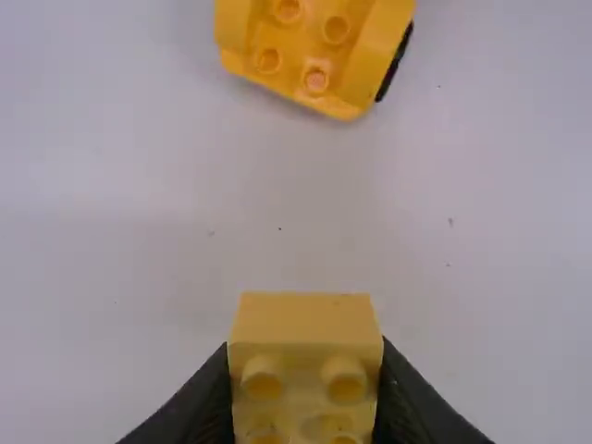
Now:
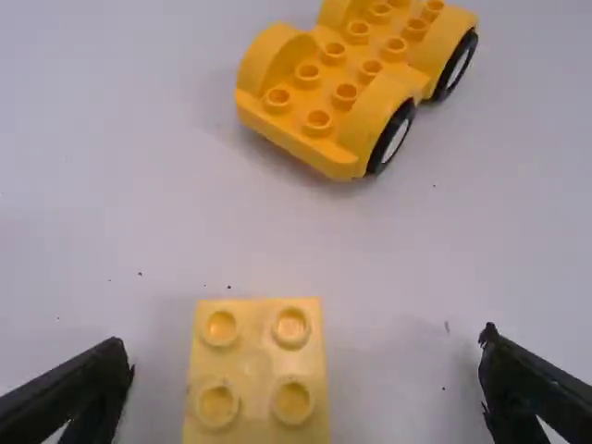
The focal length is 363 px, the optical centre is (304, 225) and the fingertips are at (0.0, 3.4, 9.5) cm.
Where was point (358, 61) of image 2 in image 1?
out of view
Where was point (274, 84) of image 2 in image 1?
[254, 31]
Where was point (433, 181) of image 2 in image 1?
[437, 80]
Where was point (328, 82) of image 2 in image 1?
[312, 14]
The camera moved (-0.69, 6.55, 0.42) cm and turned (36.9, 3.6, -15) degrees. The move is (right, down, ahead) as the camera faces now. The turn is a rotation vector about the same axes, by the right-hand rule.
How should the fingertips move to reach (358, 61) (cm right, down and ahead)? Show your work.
Match in image 1: out of view, so can't triangulate
Depth: about 13.2 cm
Right of the camera = (x - centre x) * depth / focal length = (358 - 304) * 13.2 / 363 = 2.0 cm
Down from the camera = (y - centre y) * depth / focal length = (61 - 225) * 13.2 / 363 = -6.0 cm
From the fingertips = (right, down, depth) - fingertips = (2.0, -6.0, 13.2) - (0.0, 3.4, 9.5) = (2.0, -9.4, 3.7) cm
Between the fingers? no
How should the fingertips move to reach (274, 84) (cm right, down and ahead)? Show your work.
Match in image 1: (254, 31)
Lens distortion: small
Without the rotation = (254, 31) rotated by (-36.9, -3.6, 15) degrees = (254, 270)
Disparity in y = 270 - 84 = 186 px
Pixels from centre = 270 - 225 = 45 px
Depth = (focal length * move down - pixels from centre * move ahead) / disparity = (363 * 6.55 - 45 * 0.42) / 186 = (2377.65 - 18.9) / 186 = 2358.75 / 186 = 12.7 cm
Right of the camera = (x - centre x) * depth / focal length = (274 - 304) * 12.7 / 363 = -1.0 cm
Down from the camera = (y - centre y) * depth / focal length = (84 - 225) * 12.7 / 363 = -4.9 cm
From the fingertips = (right, down, depth) - fingertips = (-1.0, -4.9, 12.7) - (0.0, 3.4, 9.5) = (-1.0, -8.3, 3.2) cm
Between the fingers? no
